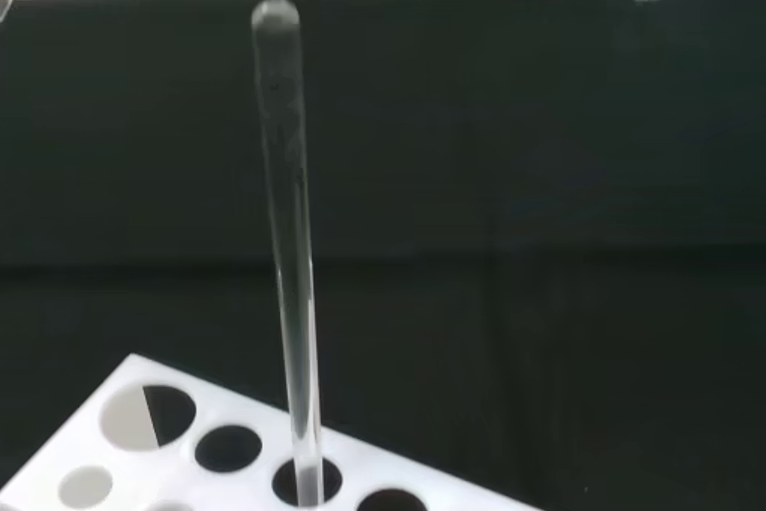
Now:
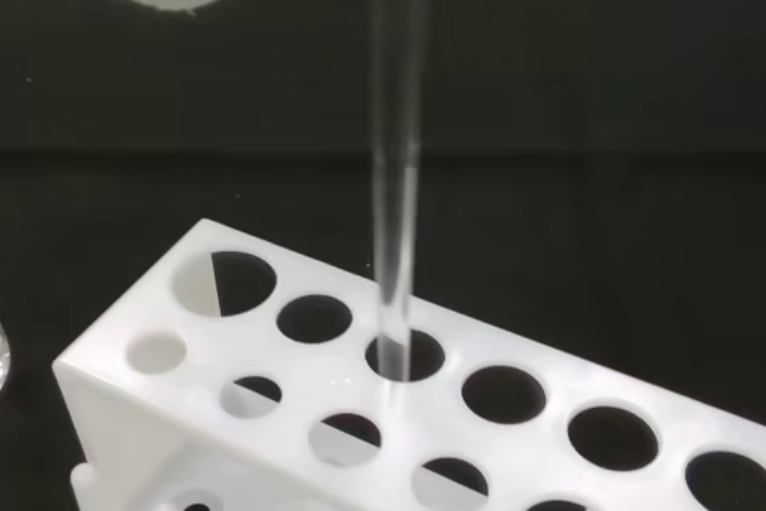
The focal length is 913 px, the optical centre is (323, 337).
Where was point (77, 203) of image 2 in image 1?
[29, 315]
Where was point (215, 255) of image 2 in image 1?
[145, 387]
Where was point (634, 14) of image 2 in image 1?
[548, 113]
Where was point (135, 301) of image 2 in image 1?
[68, 438]
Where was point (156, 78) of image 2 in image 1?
[105, 188]
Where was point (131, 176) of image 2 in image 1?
[80, 286]
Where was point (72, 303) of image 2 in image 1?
[23, 415]
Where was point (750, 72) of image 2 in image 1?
[652, 168]
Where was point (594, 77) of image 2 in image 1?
[509, 176]
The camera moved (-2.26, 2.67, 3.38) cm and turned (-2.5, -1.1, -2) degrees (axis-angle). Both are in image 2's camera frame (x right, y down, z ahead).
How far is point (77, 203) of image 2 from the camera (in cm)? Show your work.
Same point in image 1: (29, 315)
Lens distortion: small
Corrected for the turn = (29, 315) rotated by (2.5, 1.1, 2) degrees = (49, 265)
Disparity in y = 265 - 203 = 62 px
Pixels from centre = 265 - 337 = -72 px
Depth = (focal length * move down - pixels from centre * move ahead) / disparity = (913 * 2.67 - (-72) * 3.38) / 62 = (2437.71 - (-243.36)) / 62 = 2681.07 / 62 = 43.2 cm
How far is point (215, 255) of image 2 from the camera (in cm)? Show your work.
Same point in image 1: (145, 387)
Lens distortion: small
Corrected for the turn = (145, 387) rotated by (2.5, 1.1, 2) degrees = (162, 341)
Disparity in y = 341 - 255 = 86 px
Pixels from centre = 341 - 337 = 4 px
Depth = (focal length * move down - pixels from centre * move ahead) / disparity = (913 * 2.67 - 4 * 3.38) / 86 = (2437.71 - 13.52) / 86 = 2424.19 / 86 = 28.2 cm
